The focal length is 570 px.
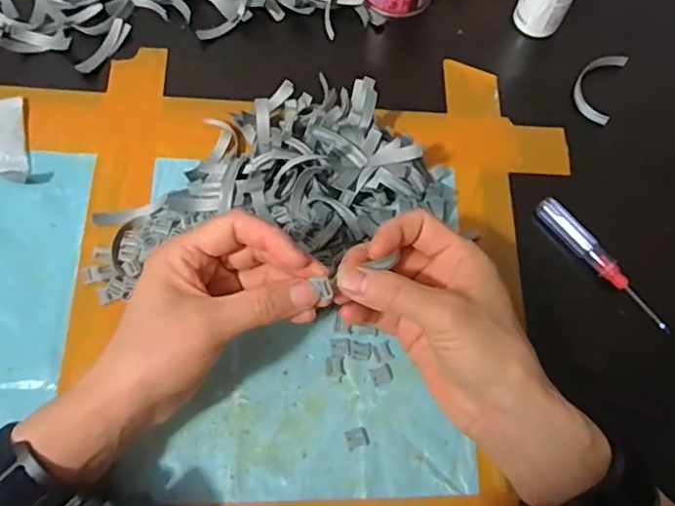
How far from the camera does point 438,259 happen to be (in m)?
0.327

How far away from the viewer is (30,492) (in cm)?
27.5

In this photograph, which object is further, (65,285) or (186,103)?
(186,103)

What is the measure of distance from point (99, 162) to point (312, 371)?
220 millimetres

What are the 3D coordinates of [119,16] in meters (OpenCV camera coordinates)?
(-0.176, -0.191, 0.469)

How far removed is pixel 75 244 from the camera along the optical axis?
39.3 centimetres

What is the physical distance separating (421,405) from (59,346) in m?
0.235

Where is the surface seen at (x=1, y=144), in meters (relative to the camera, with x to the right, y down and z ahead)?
(-0.241, -0.077, 0.416)

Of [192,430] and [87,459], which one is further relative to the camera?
[192,430]

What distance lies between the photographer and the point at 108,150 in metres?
0.426

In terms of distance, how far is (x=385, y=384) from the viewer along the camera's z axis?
0.368 metres

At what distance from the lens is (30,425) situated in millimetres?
288

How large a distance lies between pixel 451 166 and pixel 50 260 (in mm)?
294

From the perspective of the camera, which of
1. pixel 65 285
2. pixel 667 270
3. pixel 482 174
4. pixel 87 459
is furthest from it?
pixel 667 270

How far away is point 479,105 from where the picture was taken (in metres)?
0.452

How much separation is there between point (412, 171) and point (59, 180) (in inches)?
9.91

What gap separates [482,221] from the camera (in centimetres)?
41.2

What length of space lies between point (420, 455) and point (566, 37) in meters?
0.370

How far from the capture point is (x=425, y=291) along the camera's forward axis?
292 mm

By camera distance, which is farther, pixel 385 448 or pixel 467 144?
pixel 467 144

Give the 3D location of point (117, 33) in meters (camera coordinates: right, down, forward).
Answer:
(-0.176, -0.176, 0.465)

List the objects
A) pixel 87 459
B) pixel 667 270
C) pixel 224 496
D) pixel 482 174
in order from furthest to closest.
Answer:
pixel 667 270 → pixel 482 174 → pixel 224 496 → pixel 87 459

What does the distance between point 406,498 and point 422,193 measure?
20.0cm
